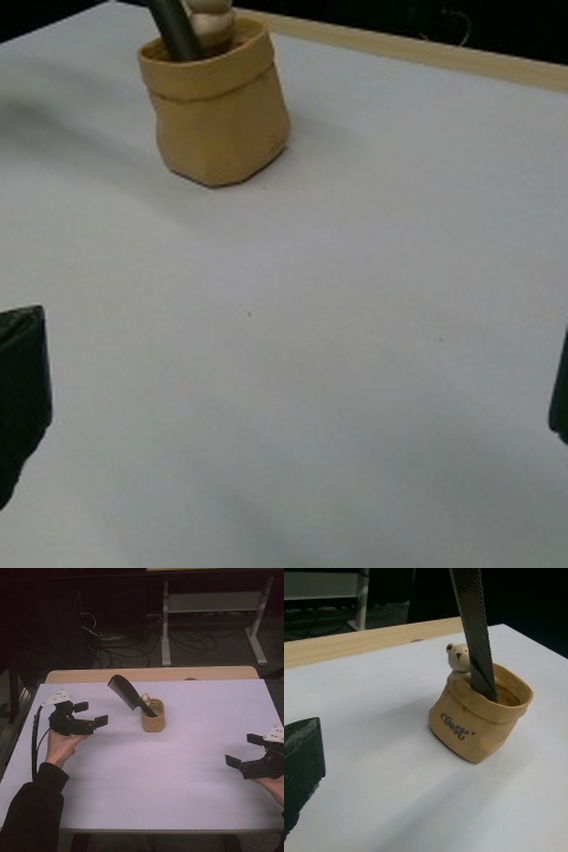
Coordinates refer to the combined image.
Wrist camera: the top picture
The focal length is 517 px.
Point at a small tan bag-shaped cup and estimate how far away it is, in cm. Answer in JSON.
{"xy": [216, 107], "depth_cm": 28.1}
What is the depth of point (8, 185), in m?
0.354
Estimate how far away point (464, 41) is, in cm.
149.7
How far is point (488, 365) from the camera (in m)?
0.200
